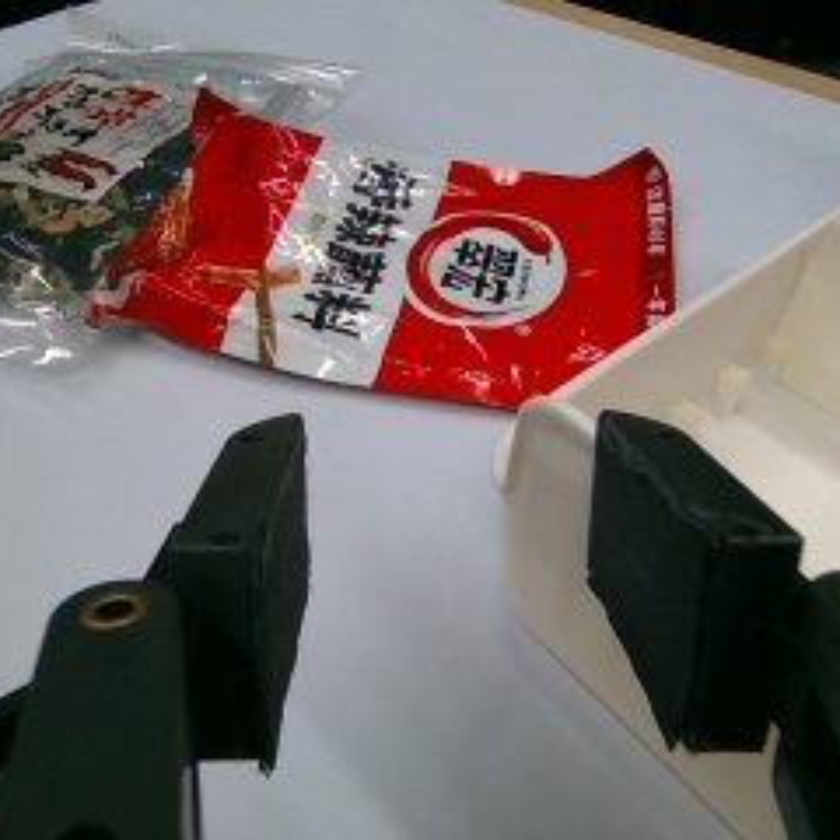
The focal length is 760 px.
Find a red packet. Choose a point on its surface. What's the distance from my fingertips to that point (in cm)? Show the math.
Where the fingertips would meet: at (447, 465), depth ≈ 11.2 cm
Red packet: at (376, 271), depth ≈ 30.7 cm
Forward = object depth - fingertip depth = 30.7 - 11.2 = 19.5 cm
Right of the fingertips ≈ -1.3 cm
Down from the fingertips ≈ -6.7 cm
Distance = √(forward² + right² + down²) = √(19.5² + (-1.3)² + (-6.7)²) = 20.7 cm
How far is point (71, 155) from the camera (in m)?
0.348
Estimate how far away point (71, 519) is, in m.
0.235
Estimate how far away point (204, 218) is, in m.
0.299
